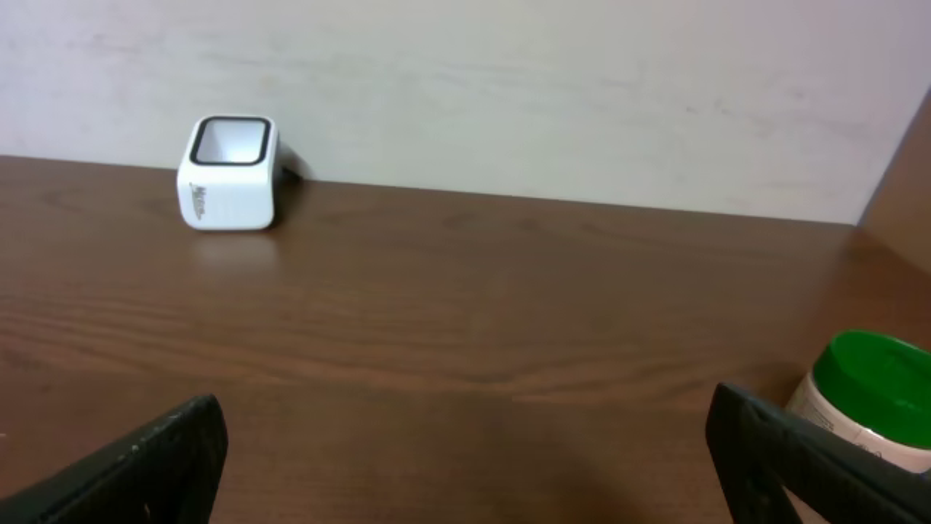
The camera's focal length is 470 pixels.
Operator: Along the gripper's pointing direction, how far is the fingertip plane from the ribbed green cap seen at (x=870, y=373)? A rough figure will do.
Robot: 5 inches
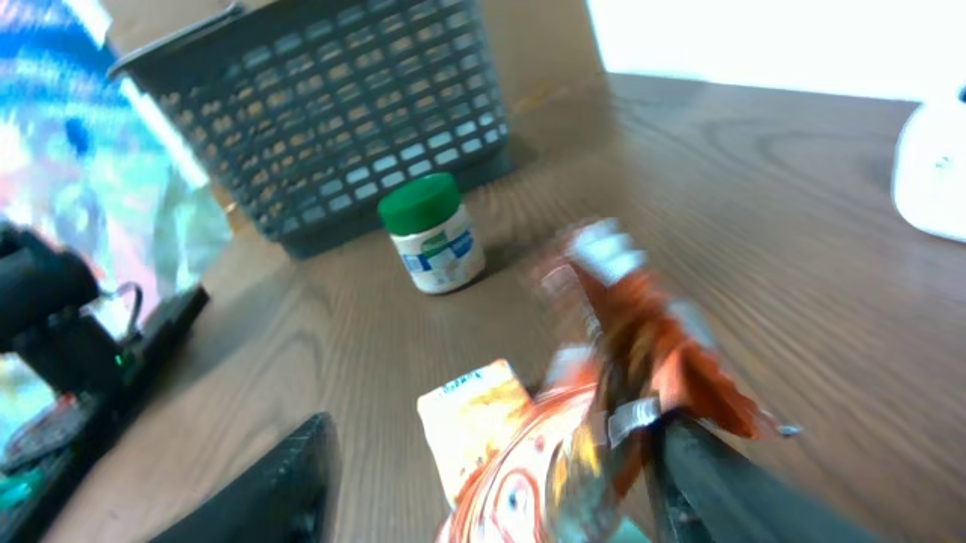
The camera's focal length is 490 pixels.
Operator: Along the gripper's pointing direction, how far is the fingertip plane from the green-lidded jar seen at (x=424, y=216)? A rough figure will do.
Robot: 11 inches
